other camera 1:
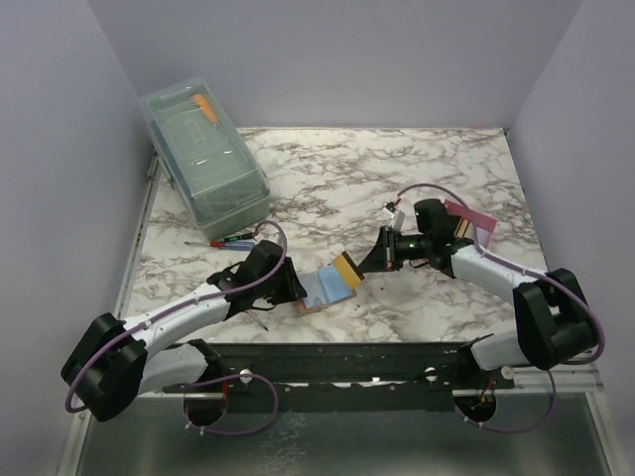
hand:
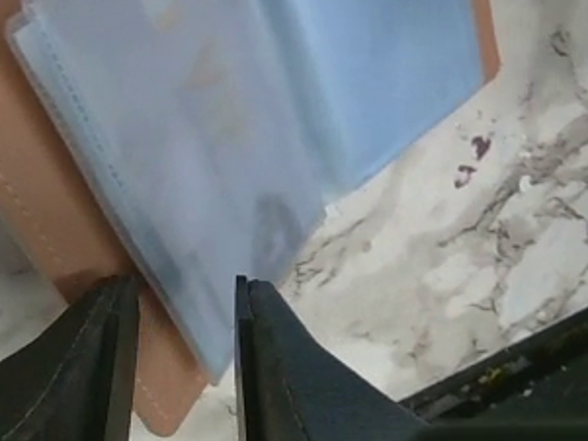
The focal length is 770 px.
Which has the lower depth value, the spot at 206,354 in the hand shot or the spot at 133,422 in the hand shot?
The spot at 206,354 in the hand shot, I think.
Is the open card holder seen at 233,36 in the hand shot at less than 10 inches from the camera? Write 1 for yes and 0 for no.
1
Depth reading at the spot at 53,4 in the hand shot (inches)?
It's 4.9 inches away.
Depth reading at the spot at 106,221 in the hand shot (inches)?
Around 5.7 inches.
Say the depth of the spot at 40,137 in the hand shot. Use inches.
That's 5.2 inches.
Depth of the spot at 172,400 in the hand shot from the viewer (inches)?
That's 6.8 inches.
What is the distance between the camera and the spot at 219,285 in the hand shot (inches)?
6.7 inches from the camera.
